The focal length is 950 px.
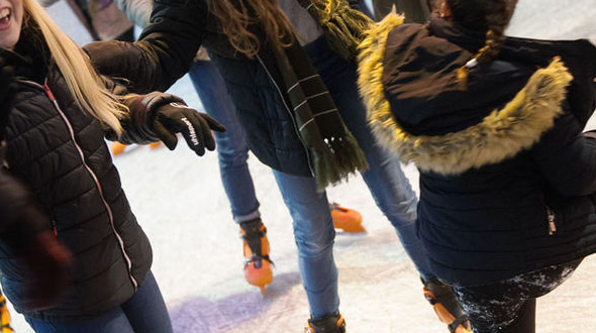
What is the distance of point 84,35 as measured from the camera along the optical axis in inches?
281

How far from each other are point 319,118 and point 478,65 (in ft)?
2.33

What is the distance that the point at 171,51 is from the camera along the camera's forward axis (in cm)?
240

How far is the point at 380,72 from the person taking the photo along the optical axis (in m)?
1.94

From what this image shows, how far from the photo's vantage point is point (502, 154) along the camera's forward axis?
1757 millimetres

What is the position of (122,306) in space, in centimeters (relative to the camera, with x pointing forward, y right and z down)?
(206, -37, 30)

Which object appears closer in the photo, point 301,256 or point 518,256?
point 518,256

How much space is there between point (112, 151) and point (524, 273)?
4055 mm

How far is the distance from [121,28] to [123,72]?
3.06 meters

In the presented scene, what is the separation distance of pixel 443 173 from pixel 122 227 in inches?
26.8

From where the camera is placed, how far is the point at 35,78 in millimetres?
1930

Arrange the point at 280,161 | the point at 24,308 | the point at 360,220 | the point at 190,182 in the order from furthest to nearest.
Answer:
the point at 190,182 → the point at 360,220 → the point at 280,161 → the point at 24,308

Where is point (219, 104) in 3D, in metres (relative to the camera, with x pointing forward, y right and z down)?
(3.51, -0.29, -0.23)

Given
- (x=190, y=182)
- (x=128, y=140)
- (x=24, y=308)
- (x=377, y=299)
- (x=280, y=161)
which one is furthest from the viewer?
(x=190, y=182)

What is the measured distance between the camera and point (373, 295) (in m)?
3.15

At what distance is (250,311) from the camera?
3.40 meters

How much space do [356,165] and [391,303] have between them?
0.75 metres

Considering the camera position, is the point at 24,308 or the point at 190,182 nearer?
the point at 24,308

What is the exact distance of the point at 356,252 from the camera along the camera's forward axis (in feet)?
11.5

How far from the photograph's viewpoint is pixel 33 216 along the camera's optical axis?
1.53 meters

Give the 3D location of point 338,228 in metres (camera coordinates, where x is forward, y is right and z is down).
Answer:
(3.72, 0.16, 0.24)

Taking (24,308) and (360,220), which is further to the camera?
(360,220)

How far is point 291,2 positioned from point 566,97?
3.08 feet
